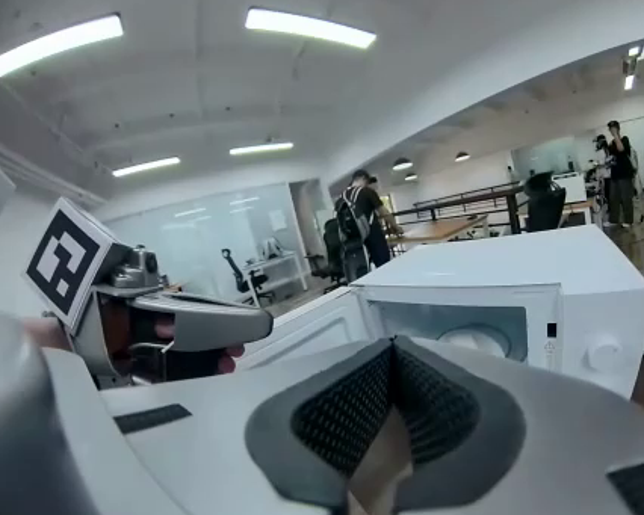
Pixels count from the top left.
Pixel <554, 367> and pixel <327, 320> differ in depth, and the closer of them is pixel <554, 367>.
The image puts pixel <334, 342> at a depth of 40.2cm.
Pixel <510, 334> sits 35.1cm from the camera.
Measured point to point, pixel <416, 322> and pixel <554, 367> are 36.7cm apart.
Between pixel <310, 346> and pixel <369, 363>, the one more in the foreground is pixel <369, 363>.
